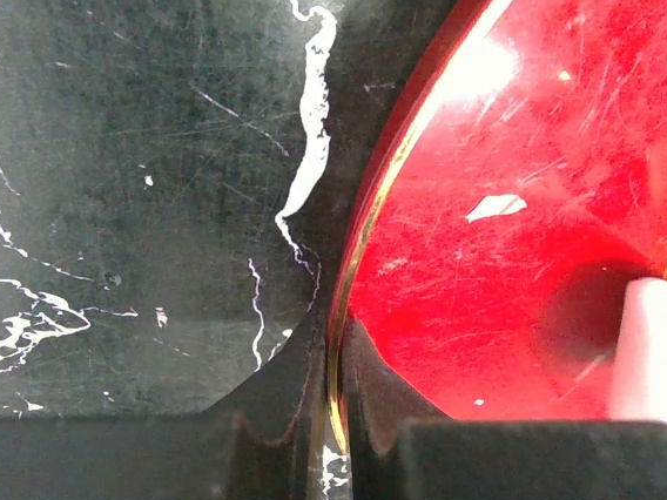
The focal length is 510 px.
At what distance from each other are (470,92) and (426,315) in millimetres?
68

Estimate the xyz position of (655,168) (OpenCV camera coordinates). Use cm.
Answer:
(8.4, -2.1, 13.0)

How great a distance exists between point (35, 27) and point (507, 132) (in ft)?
0.315

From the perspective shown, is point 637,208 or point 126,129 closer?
point 126,129

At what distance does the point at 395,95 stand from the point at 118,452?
0.095m

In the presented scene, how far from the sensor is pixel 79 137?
0.105 metres

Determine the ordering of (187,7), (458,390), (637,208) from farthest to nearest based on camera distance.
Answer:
(458,390) → (637,208) → (187,7)

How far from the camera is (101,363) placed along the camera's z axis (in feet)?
0.491

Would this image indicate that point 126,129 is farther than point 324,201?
No

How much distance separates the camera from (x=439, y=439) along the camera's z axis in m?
0.033

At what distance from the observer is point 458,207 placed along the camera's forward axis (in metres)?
0.126

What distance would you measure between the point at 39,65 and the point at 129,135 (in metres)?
0.020

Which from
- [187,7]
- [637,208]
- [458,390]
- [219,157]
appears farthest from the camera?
[458,390]

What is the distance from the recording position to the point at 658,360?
0.481 ft

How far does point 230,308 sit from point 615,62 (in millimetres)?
112

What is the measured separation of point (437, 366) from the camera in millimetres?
163

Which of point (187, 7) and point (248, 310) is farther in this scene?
point (248, 310)

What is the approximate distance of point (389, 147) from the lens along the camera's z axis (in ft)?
0.353

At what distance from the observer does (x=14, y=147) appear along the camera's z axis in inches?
4.09

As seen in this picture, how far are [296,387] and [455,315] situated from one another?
75 mm

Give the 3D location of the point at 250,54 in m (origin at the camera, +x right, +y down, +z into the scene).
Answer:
(-0.016, -0.038, 0.100)

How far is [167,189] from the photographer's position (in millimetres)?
116

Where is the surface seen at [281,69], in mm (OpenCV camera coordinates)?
(-10, -36, 103)
